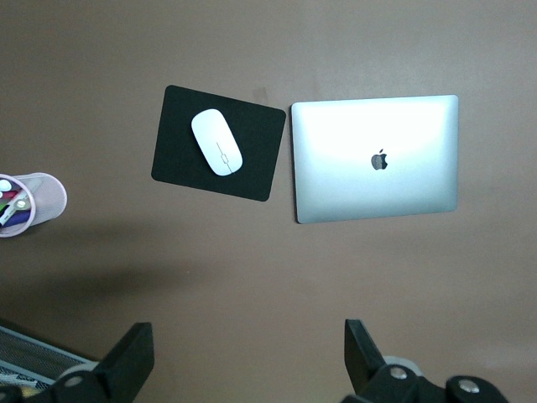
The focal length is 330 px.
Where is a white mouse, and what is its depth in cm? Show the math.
Pixel: (213, 134)
Edges: (203, 112), (230, 173)
Size in the image = sqrt((230 - 203)**2 + (173 - 112)**2) = 67 px
Real size ~ 11.0 cm
Distance = focal length * real size / size in the image = 330 * 11.0 / 67 = 54.2 cm
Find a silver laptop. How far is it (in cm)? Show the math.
Pixel: (373, 157)
Edges: (293, 163), (457, 155)
Size in the image = sqrt((457 - 293)**2 + (163 - 155)**2) = 164 px
Real size ~ 30.1 cm
Distance = focal length * real size / size in the image = 330 * 30.1 / 164 = 60.6 cm
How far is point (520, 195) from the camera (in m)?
0.618
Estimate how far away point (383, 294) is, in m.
0.626
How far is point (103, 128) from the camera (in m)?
0.541
